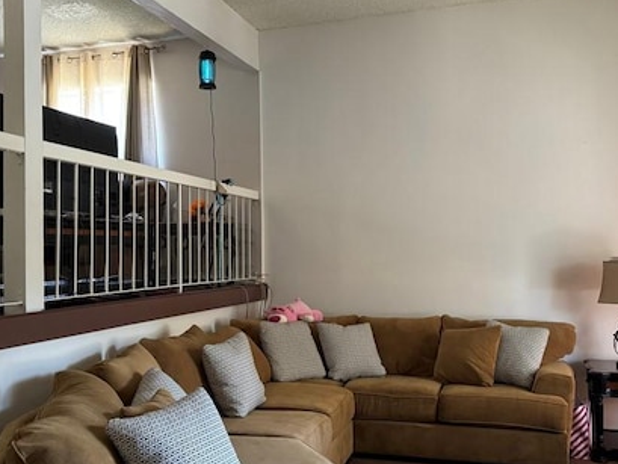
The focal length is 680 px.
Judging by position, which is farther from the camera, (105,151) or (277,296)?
(277,296)

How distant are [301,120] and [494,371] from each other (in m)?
2.43

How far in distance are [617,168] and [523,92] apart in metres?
0.82

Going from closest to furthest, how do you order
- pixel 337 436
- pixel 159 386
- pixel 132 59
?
pixel 159 386, pixel 337 436, pixel 132 59

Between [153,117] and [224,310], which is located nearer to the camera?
[224,310]

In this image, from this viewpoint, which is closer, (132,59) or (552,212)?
(552,212)

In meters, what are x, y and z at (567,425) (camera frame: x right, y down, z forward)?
(1.42, 1.06, 3.74)

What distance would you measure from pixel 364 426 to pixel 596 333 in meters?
1.74

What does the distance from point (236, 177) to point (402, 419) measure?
96.4 inches

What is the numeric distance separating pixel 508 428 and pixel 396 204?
1.88 m

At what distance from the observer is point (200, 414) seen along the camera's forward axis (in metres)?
2.23

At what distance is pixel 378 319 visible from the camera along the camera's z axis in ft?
15.5

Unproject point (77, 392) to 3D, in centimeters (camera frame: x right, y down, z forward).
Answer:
(-81, 56, 236)

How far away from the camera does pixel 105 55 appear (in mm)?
5881

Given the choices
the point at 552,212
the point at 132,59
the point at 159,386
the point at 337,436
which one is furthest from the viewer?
the point at 132,59

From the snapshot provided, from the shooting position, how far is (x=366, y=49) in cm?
519

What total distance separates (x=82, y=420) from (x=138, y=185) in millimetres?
2730

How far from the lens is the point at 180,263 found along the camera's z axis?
4.16 meters

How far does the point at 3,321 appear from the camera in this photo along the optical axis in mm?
2564

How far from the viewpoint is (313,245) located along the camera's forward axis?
529 cm

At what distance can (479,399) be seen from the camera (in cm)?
387

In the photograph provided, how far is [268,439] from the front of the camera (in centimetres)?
297

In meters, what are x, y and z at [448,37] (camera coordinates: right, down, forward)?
(1.03, -1.44, 4.99)
